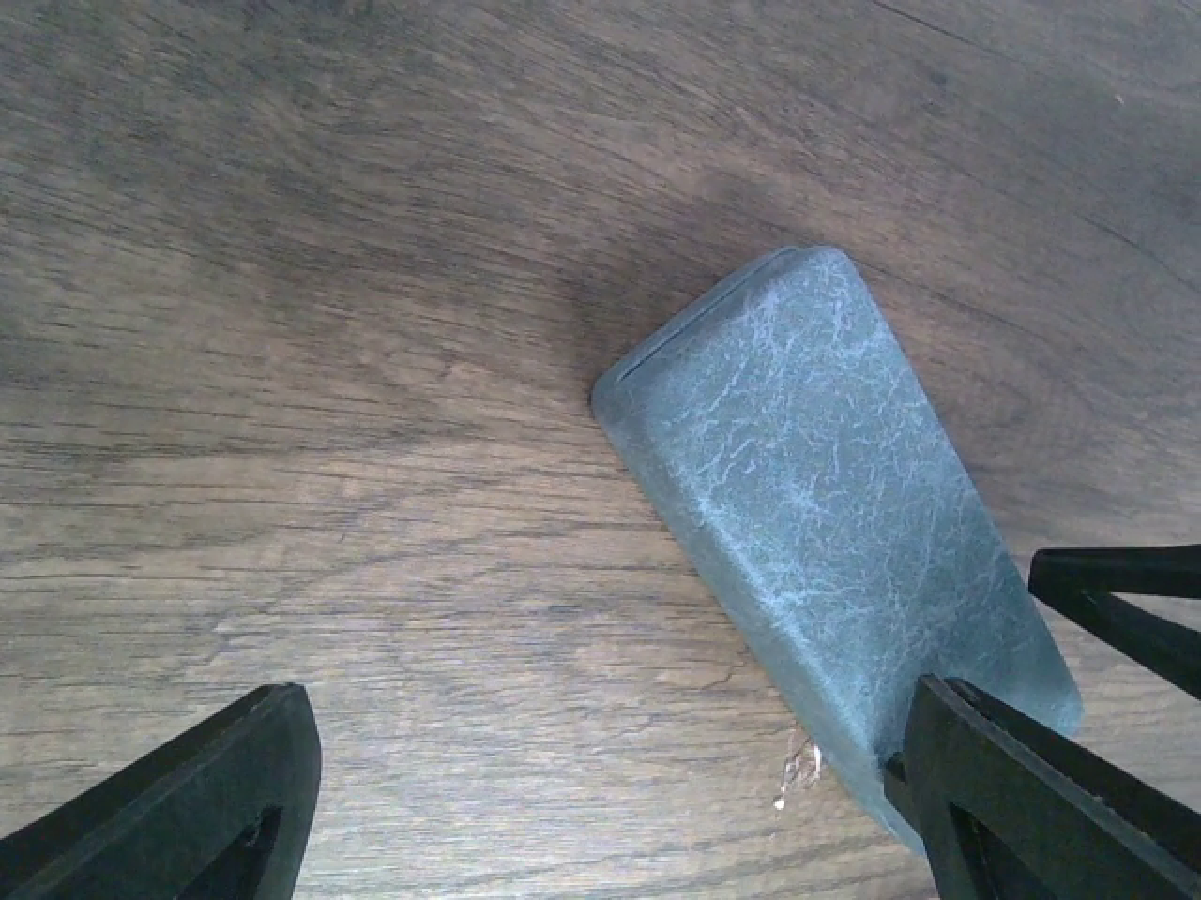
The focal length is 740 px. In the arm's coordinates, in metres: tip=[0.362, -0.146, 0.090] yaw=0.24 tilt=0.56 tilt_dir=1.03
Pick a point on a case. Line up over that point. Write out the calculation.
Case: pixel (845, 525)
Where the gripper would land: (469, 594)
Error right in the image ≈ 0.080 m
Error up in the image ≈ 0.014 m
Image right, in the arm's axes = (cos(yaw), sin(yaw)) = (cos(0.24), sin(0.24)) = (0.971, 0.238)
Image up, in the arm's axes = (-sin(yaw), cos(yaw)) = (-0.238, 0.971)
Move = error right × image right + error up × image up = 0.080 × (0.971, 0.238) + 0.014 × (-0.238, 0.971) = (0.074, 0.033) m
Goal = tip + move = (0.362, -0.146) + (0.074, 0.033) = (0.436, -0.113) m
Distance to move = √(0.074² + 0.033²) = 0.081 m
Lined up already (within 0.02 m)? 0.081 ≥ 0.02, so no
